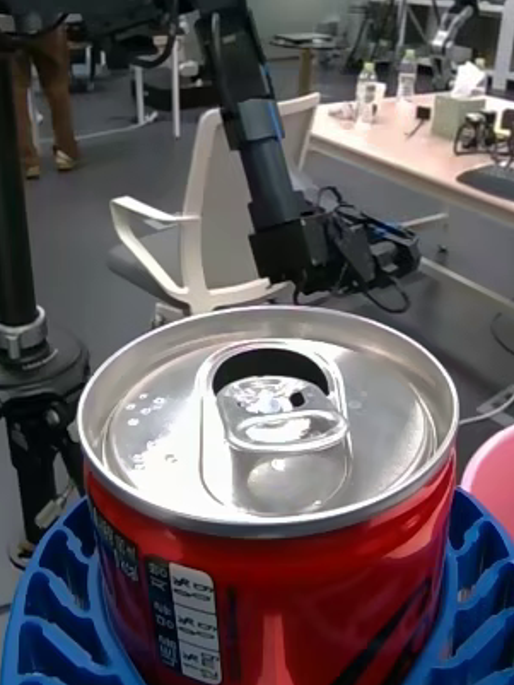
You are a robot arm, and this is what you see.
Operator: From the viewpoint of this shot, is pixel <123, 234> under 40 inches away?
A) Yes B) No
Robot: B) No
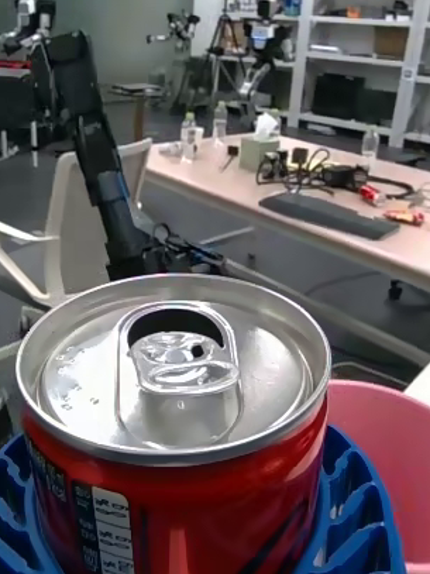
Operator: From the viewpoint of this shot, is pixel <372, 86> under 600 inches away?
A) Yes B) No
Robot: A) Yes
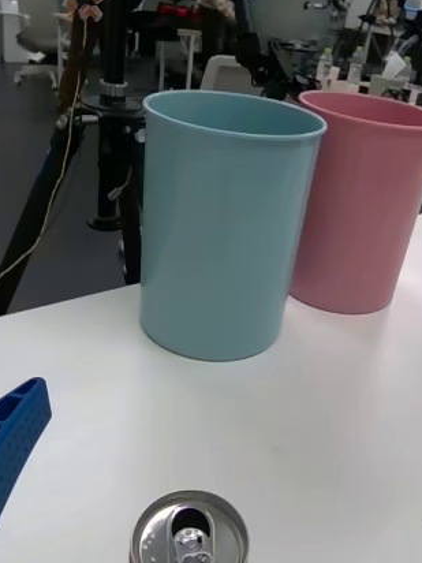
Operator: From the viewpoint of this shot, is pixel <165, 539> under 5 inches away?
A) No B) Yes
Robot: A) No
